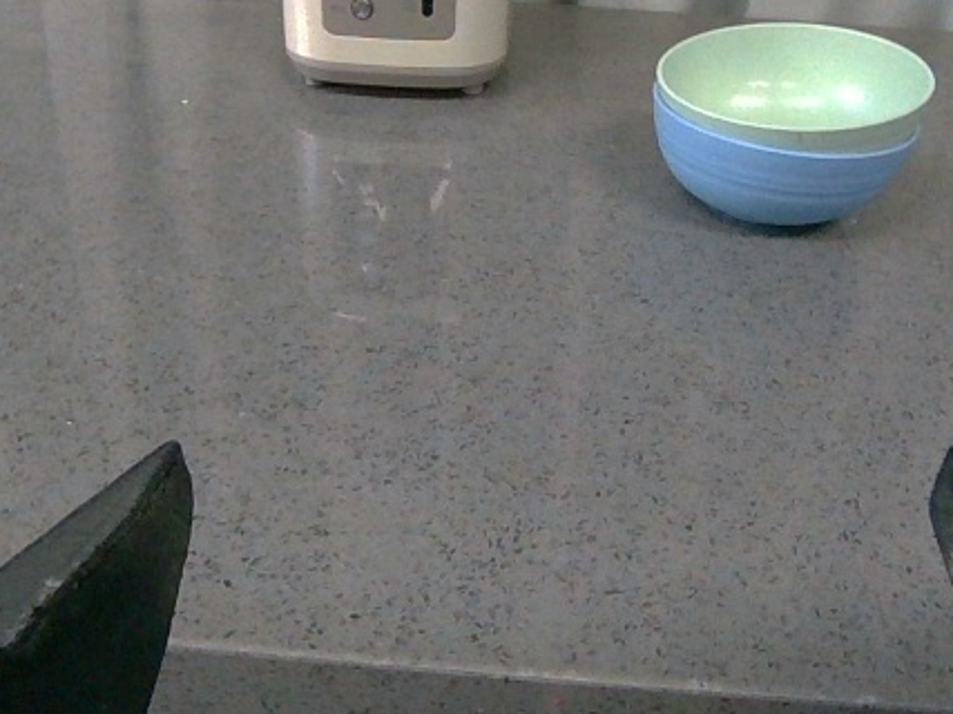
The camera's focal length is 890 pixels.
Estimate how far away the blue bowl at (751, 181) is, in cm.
42.5
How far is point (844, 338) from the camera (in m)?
0.378
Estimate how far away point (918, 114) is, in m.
0.404
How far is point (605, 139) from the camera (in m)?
0.552
